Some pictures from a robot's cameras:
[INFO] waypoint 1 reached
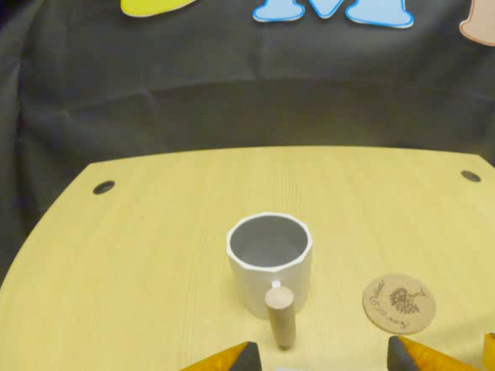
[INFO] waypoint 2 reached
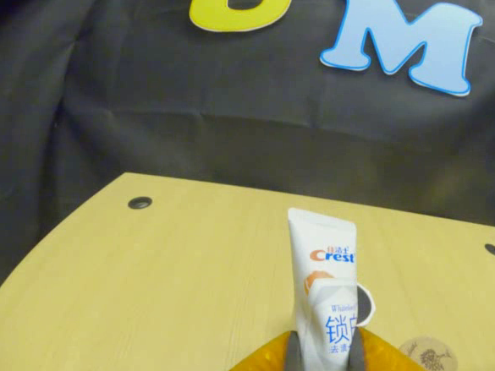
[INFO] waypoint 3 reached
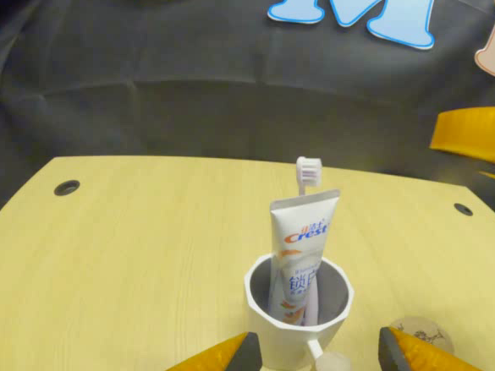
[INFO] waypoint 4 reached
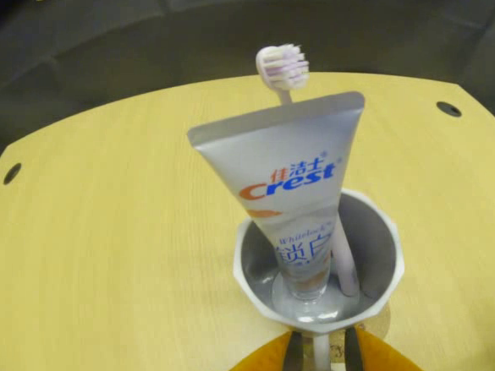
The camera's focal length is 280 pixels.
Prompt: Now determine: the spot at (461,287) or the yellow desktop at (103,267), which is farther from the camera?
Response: yellow desktop at (103,267)

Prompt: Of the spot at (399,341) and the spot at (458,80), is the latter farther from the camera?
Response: Yes.

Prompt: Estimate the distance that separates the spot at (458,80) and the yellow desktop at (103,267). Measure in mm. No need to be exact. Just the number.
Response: 811

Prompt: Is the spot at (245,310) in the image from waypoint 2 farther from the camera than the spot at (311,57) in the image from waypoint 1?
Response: No.

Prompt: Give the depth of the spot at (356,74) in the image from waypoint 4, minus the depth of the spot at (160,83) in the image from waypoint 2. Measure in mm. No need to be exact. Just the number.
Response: -172

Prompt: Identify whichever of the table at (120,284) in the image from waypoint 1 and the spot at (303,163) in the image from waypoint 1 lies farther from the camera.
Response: spot at (303,163) in the image from waypoint 1

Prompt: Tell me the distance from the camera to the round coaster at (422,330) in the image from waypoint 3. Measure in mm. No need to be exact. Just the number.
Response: 234

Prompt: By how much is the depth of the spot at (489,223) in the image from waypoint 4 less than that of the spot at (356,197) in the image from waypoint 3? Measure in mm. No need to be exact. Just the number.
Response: 283

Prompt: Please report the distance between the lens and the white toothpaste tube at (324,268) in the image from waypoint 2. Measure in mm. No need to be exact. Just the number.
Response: 118

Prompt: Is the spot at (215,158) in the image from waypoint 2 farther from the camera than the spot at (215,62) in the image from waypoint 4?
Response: Yes.

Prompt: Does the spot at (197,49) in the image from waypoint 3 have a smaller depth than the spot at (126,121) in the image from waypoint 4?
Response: No.

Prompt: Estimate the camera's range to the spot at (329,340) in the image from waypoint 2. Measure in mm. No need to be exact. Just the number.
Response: 99

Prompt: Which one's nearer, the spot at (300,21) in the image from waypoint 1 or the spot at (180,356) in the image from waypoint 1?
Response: spot at (180,356) in the image from waypoint 1

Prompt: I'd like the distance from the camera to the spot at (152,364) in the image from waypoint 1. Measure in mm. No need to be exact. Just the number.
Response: 227

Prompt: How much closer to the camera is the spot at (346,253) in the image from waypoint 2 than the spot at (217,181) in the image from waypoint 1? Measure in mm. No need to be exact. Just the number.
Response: 404

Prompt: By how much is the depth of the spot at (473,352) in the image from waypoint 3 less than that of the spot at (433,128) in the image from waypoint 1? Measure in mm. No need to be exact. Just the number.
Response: 339

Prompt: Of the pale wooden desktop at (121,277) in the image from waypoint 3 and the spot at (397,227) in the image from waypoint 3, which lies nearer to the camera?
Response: pale wooden desktop at (121,277) in the image from waypoint 3

